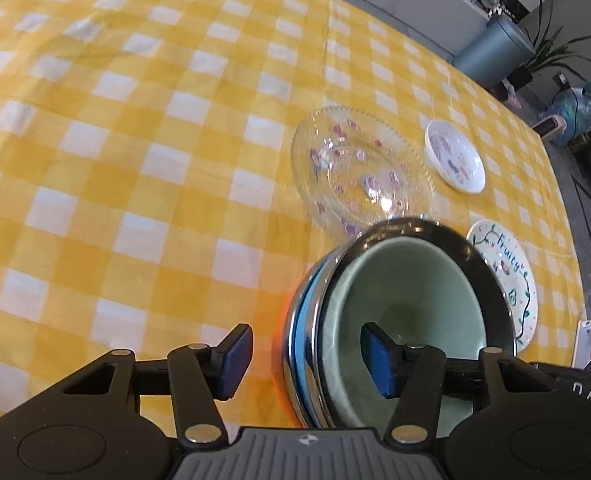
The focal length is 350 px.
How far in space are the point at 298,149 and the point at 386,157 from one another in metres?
0.092

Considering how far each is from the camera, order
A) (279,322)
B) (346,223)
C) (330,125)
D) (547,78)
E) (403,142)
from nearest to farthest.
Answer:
(279,322)
(346,223)
(330,125)
(403,142)
(547,78)

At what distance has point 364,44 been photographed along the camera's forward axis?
393 mm

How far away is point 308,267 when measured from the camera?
0.241 metres

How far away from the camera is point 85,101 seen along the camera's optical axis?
211 millimetres

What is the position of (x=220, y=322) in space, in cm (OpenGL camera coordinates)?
(-4.5, -4.9, -20.2)

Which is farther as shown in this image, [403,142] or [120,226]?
[403,142]

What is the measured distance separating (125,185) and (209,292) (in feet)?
0.289

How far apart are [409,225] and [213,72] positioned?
21.0 centimetres

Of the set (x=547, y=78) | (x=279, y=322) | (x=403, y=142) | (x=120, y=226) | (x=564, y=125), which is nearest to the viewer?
(x=120, y=226)

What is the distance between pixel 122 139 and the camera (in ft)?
0.704

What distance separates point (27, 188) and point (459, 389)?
0.246 metres

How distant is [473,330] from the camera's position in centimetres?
17.6

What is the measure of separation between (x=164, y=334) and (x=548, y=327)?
44.5 centimetres

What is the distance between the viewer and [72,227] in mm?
181

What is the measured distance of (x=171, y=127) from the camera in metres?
0.234

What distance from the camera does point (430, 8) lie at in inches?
52.16

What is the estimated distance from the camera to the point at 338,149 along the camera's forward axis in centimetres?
29.2

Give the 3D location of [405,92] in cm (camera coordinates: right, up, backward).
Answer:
(13.3, 18.2, -38.9)

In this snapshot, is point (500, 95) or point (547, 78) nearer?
point (500, 95)

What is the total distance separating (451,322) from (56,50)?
14.05 inches

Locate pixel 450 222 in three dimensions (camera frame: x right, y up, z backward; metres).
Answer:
(0.156, 0.019, -0.332)

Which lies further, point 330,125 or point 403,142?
point 403,142
